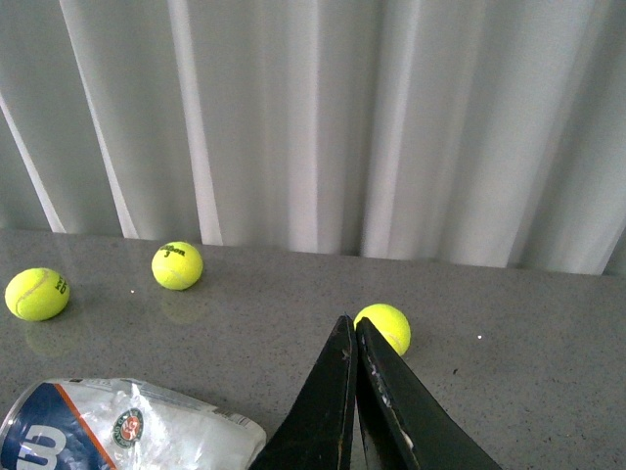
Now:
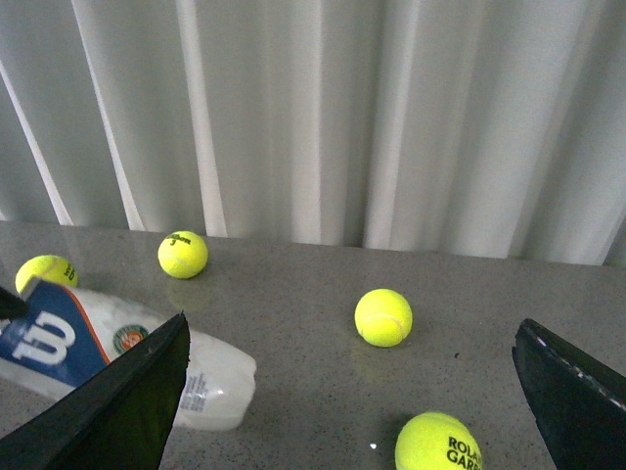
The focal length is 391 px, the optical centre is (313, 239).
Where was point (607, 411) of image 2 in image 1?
on the gripper
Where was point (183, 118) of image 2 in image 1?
[177, 125]
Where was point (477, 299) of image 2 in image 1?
[476, 311]
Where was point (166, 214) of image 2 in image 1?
[160, 221]
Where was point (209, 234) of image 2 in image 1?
[205, 242]
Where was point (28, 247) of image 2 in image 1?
[20, 256]
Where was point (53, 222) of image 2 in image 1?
[45, 229]
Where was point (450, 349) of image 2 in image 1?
[448, 364]
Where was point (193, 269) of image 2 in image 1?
[187, 281]
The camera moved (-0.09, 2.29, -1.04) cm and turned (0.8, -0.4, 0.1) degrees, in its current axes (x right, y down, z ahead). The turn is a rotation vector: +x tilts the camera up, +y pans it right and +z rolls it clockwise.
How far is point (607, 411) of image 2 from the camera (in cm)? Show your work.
Match in image 1: it moves with the camera, so can't triangulate
Depth ≈ 7.2 cm
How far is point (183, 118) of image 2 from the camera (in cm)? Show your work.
Match in image 1: (177, 125)
Lens distortion: small
Without the rotation = (177, 125) rotated by (-0.8, 0.4, -0.1) degrees = (180, 131)
Parallax in y = 131 - 118 = 13 px
Pixels from centre = 131 - 239 = -108 px
Depth = (focal length × move down - pixels from centre × move ahead) / parallax = (391 × 2.29 - (-108) × (-1.04)) / 13 = (895.39 - 112.32) / 13 = 783.07 / 13 = 60.2 cm
